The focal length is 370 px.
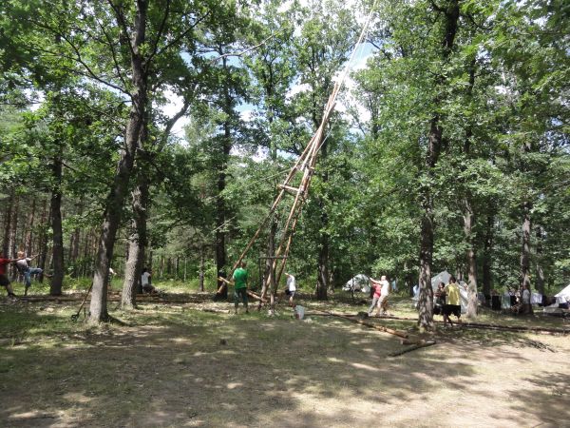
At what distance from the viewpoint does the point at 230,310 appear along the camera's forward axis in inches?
572

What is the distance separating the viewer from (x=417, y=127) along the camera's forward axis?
11719 millimetres

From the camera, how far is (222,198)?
19297 mm

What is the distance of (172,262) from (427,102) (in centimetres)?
4310

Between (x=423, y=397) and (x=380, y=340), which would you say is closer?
(x=423, y=397)

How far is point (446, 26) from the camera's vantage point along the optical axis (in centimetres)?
1213

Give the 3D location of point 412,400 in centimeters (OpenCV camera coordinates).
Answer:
(208, 305, 602)

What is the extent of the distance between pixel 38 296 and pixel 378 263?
1701cm

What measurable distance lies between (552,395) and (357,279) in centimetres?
2518

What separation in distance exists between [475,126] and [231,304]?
12441 mm

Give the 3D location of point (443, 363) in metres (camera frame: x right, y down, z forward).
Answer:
(3.65, 3.46, 8.52)

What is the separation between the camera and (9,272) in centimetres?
3503

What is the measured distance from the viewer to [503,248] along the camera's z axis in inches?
1300

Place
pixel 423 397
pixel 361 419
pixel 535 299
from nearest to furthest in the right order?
pixel 361 419 → pixel 423 397 → pixel 535 299

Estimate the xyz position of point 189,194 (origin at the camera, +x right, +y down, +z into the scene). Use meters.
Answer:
(-2.87, -0.58, 11.07)

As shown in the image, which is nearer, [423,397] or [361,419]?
[361,419]

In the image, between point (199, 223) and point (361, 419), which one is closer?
point (361, 419)

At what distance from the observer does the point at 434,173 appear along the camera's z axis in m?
11.4

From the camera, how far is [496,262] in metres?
34.0

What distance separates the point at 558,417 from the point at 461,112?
7.80 meters

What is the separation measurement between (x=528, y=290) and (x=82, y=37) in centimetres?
2351

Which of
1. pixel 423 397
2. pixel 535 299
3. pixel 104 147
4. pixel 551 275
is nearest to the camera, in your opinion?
pixel 423 397

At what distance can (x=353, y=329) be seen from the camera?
12.3m
